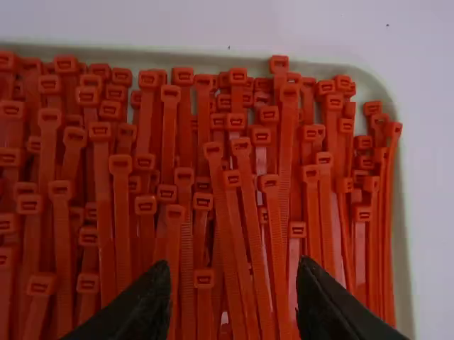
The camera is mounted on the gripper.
vertical end effector jog to the tray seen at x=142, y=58 in wrist frame ... 6cm up
the tray lateral displacement from the jaws ... 4cm to the left
